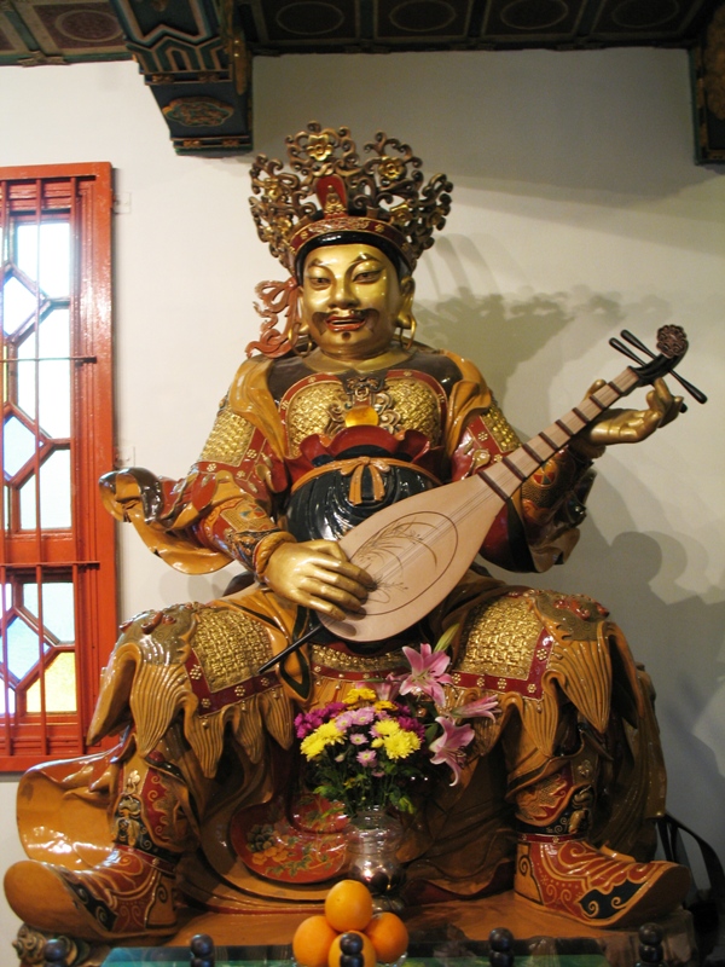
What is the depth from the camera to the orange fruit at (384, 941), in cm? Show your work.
Opposite edges: (386, 912), (386, 963)
Actual span across the line of sight ≈ 8.0 cm
Apparent span = 963 - 912 = 51 px
Focal length ≈ 1070 px
Distance from the camera = focal length * actual span / apparent span = 1070 * 8.0 / 51 = 167.8 cm
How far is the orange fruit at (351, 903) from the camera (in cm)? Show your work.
Opposite edges: (348, 879), (348, 931)
Actual span across the line of sight ≈ 8.0 cm
Apparent span = 931 - 879 = 52 px
Distance from the camera = focal length * actual span / apparent span = 1070 * 8.0 / 52 = 164.6 cm
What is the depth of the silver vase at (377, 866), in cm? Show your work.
Opposite edges: (377, 806), (380, 910)
Actual span across the line of sight ≈ 19.7 cm
Apparent span = sqrt((380 - 377)^2 + (910 - 806)^2) = 104 px
Distance from the camera = focal length * actual span / apparent span = 1070 * 19.7 / 104 = 202.7 cm
